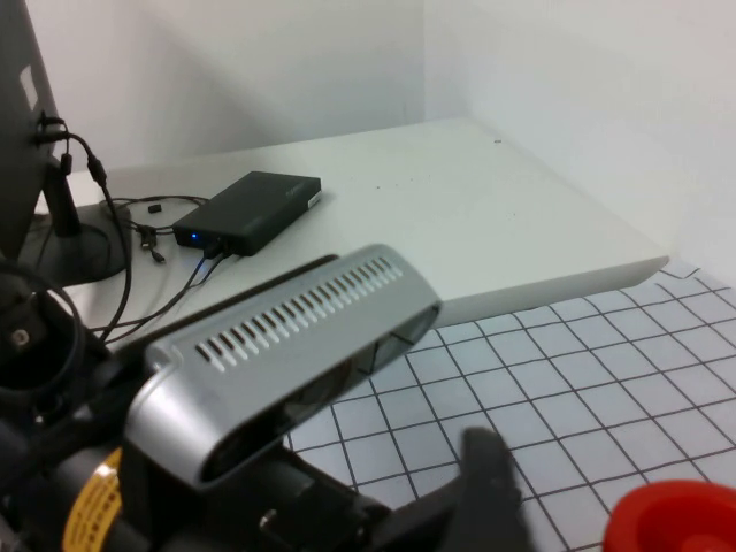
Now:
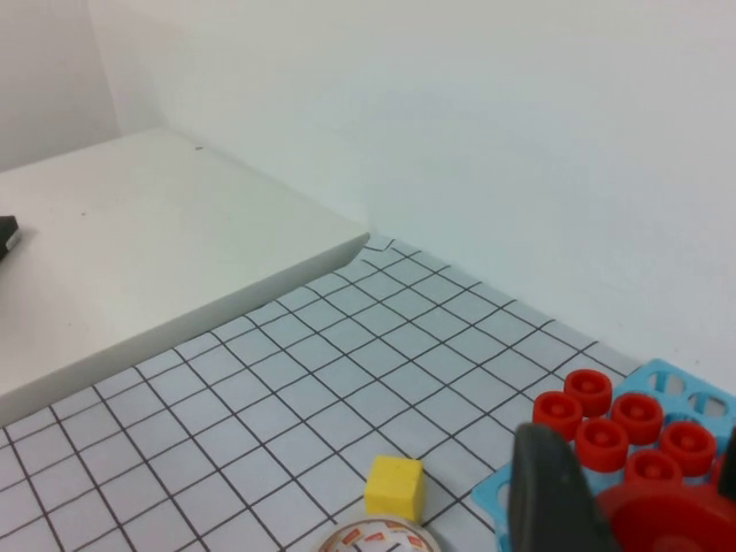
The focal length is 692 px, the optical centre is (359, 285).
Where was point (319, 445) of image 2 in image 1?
[570, 470]
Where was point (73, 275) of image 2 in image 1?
[358, 240]
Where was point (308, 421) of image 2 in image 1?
[563, 441]
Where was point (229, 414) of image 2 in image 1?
[478, 409]
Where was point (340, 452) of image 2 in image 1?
[593, 485]
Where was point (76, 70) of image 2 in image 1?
[399, 53]
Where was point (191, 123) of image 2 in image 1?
[496, 115]
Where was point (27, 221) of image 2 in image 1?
[329, 185]
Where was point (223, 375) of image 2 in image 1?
[480, 368]
